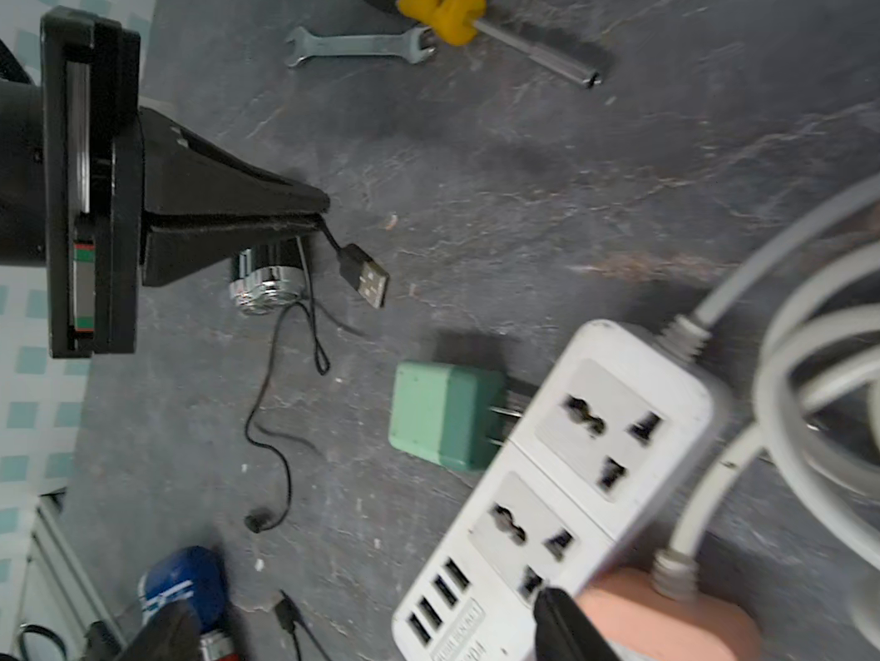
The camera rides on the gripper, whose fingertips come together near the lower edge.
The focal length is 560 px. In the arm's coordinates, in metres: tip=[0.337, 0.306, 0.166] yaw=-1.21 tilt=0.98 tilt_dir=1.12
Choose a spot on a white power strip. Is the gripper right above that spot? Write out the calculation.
White power strip: at (550, 519)
Spot straight below the gripper: (666, 542)
Gap right in the image ≈ -0.029 m
Gap up in the image ≈ 0.007 m
Image right, in the arm's axes = (cos(yaw), sin(yaw)) = (cos(-1.21), sin(-1.21)) = (0.353, -0.936)
Image up, in the arm's axes = (-sin(yaw), cos(yaw)) = (0.936, 0.353)
Move = gap right × image right + gap up × image up = -0.029 × (0.353, -0.936) + 0.007 × (0.936, 0.353) = (-0.004, 0.030) m
Target = tip + move = (0.337, 0.306) + (-0.004, 0.030) = (0.333, 0.336) m
Length of the move = √((-0.004)² + 0.030²) = 0.030 m
Lined up (within 0.02 m)? 0.030 ≥ 0.02, so no
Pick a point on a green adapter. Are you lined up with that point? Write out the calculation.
Green adapter: at (442, 418)
Spot straight below the gripper: (666, 542)
Gap right in the image ≈ -0.077 m
Gap up in the image ≈ 0.042 m
Image right, in the arm's axes = (cos(yaw), sin(yaw)) = (cos(-1.21), sin(-1.21)) = (0.353, -0.936)
Image up, in the arm's axes = (-sin(yaw), cos(yaw)) = (0.936, 0.353)
Move = gap right × image right + gap up × image up = -0.077 × (0.353, -0.936) + 0.042 × (0.936, 0.353) = (0.012, 0.087) m
Target = tip + move = (0.337, 0.306) + (0.012, 0.087) = (0.349, 0.393) m
Length of the move = √(0.012² + 0.087²) = 0.088 m
Lined up (within 0.02 m)? 0.088 ≥ 0.02, so no
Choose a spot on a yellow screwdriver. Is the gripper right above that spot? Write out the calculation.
Yellow screwdriver: at (439, 5)
Spot straight below the gripper: (666, 542)
Gap right in the image ≈ -0.072 m
Gap up in the image ≈ 0.224 m
Image right, in the arm's axes = (cos(yaw), sin(yaw)) = (cos(-1.21), sin(-1.21)) = (0.353, -0.936)
Image up, in the arm's axes = (-sin(yaw), cos(yaw)) = (0.936, 0.353)
Move = gap right × image right + gap up × image up = -0.072 × (0.353, -0.936) + 0.224 × (0.936, 0.353) = (0.184, 0.146) m
Target = tip + move = (0.337, 0.306) + (0.184, 0.146) = (0.521, 0.452) m
Length of the move = √(0.184² + 0.146²) = 0.235 m
Lined up (within 0.02 m)? 0.235 ≥ 0.02, so no
